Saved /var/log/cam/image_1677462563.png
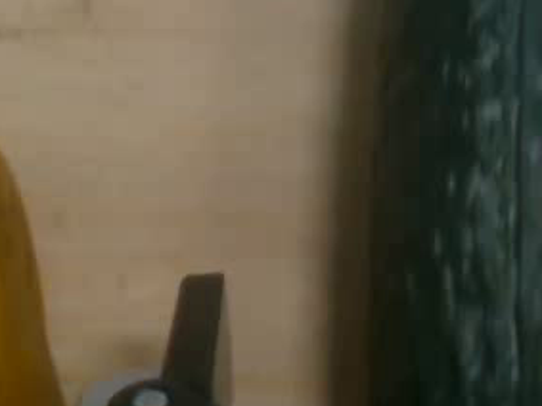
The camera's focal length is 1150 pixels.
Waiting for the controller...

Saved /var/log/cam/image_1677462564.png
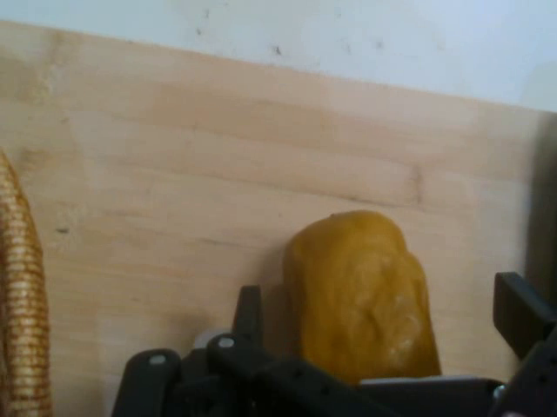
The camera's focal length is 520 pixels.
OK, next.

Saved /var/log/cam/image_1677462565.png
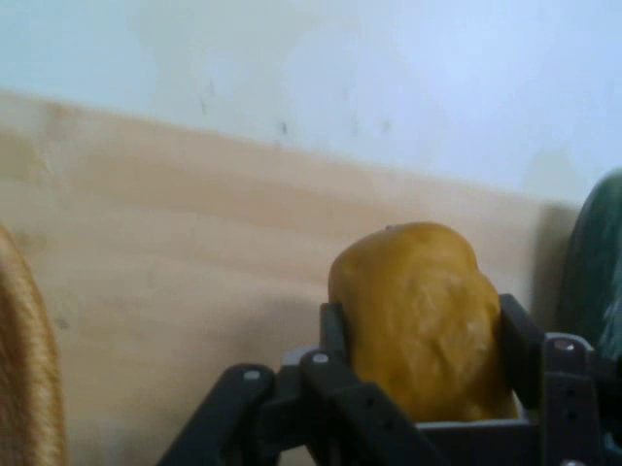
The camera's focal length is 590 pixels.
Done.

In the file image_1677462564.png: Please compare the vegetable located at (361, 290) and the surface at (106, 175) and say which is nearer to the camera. vegetable located at (361, 290)
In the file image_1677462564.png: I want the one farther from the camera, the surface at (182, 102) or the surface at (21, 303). surface at (182, 102)
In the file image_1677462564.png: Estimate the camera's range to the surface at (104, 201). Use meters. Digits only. 0.251
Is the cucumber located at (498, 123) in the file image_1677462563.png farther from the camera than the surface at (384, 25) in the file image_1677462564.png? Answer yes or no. no
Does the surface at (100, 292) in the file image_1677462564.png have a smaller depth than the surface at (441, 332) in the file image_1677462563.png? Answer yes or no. no
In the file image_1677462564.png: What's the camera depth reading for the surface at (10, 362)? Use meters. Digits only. 0.156
